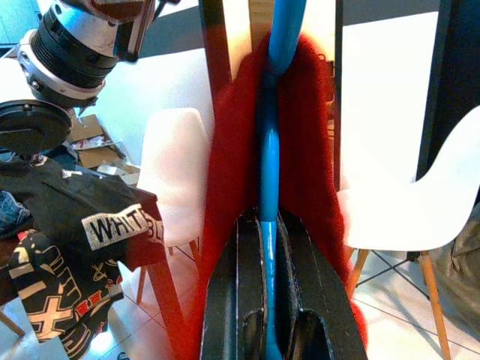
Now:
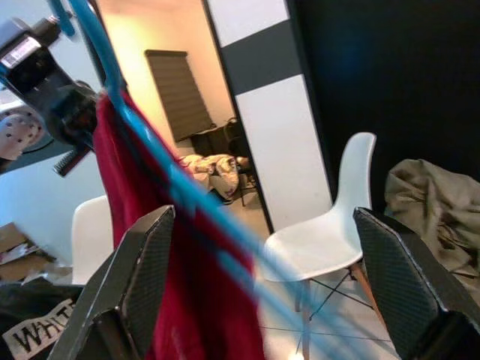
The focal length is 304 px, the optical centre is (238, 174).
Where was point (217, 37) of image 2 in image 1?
out of view
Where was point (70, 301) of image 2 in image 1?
[139, 206]
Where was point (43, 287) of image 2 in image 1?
[117, 185]
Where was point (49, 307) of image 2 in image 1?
[121, 206]
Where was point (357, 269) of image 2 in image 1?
[426, 255]
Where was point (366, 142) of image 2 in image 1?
out of view
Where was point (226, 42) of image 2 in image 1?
out of view
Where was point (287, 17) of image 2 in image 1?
out of view
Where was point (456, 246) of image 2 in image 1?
out of view
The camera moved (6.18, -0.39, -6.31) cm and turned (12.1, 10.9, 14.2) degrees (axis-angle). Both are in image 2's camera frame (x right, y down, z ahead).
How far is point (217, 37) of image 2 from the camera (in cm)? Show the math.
Match in image 1: out of view, so can't triangulate
Depth by eye: about 131.9 cm
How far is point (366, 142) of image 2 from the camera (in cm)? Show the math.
Match in image 1: out of view, so can't triangulate
Depth by eye: about 93.2 cm
